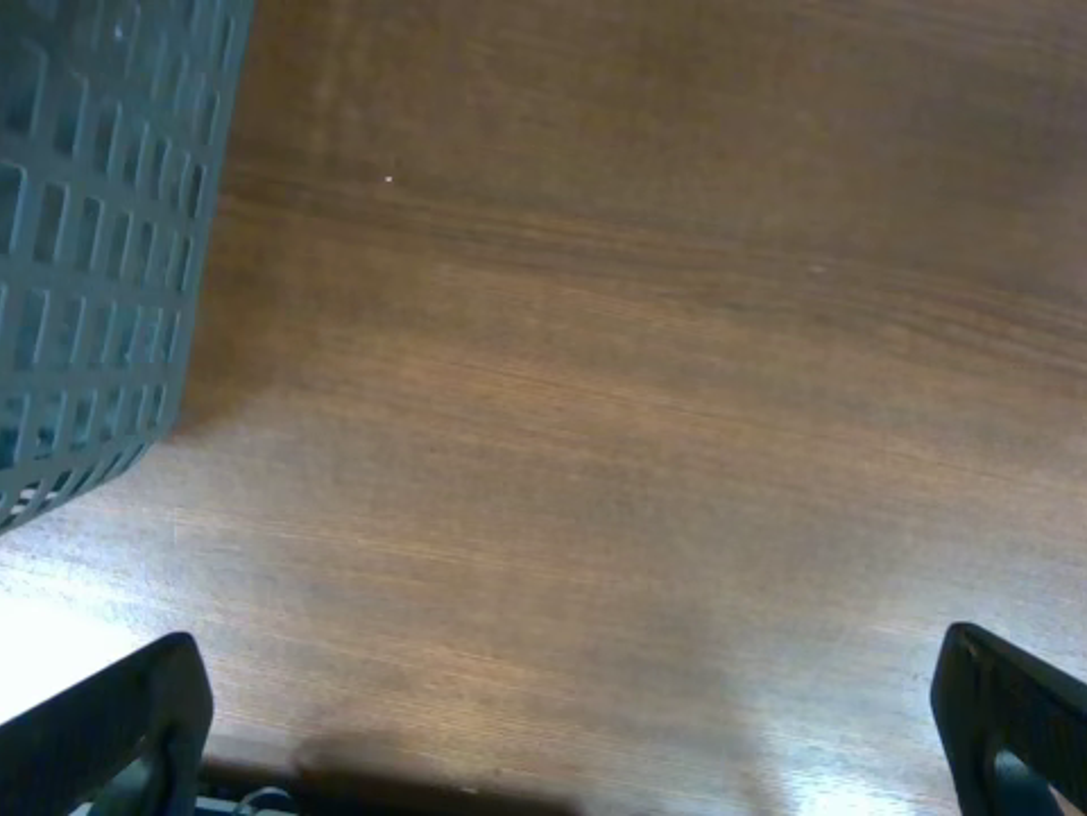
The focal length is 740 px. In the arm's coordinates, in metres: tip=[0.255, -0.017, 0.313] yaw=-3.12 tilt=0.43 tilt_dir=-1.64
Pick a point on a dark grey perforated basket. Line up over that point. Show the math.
Dark grey perforated basket: pixel (44, 105)
Going straight down, the gripper lands at: (552, 454)
Error right in the image ~ -0.163 m
Error up in the image ~ 0.125 m
Image right, in the arm's axes = (cos(yaw), sin(yaw)) = (cos(-3.12), sin(-3.12)) = (-1.000, -0.022)
Image up, in the arm's axes = (-sin(yaw), cos(yaw)) = (0.022, -1.000)
Move = error right * image right + error up * image up = -0.163 * (-1.000, -0.022) + 0.125 * (0.022, -1.000) = (0.166, -0.121) m
Goal = tip + move = (0.255, -0.017) + (0.166, -0.121) = (0.421, -0.138) m
Length of the move = sqrt(0.166**2 + (-0.121)**2) = 0.205 m
Lined up before moving (within 0.02 m)? 0.205 >= 0.02, so no
